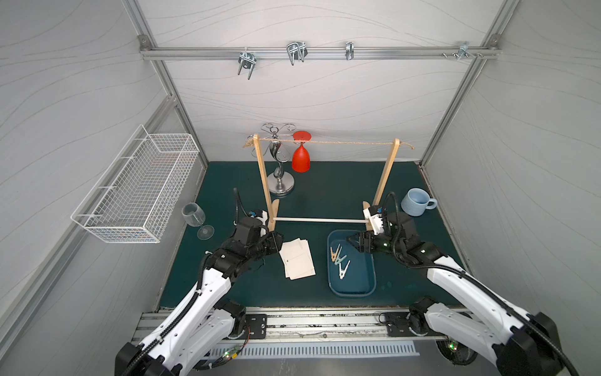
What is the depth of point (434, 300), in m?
0.663
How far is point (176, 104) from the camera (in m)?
0.952
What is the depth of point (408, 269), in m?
0.581
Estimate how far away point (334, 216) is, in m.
1.014
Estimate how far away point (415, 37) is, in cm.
80.5
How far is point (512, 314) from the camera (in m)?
0.431
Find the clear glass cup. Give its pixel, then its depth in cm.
(194, 216), 88.2 cm
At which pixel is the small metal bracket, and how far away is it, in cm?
(349, 52), 80.0 cm
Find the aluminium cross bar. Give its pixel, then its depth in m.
(295, 50), 0.785 m
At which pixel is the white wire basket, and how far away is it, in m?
(148, 177), 0.751 m
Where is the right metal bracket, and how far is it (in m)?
(463, 52), 0.793 m
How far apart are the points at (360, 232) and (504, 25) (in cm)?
84.2
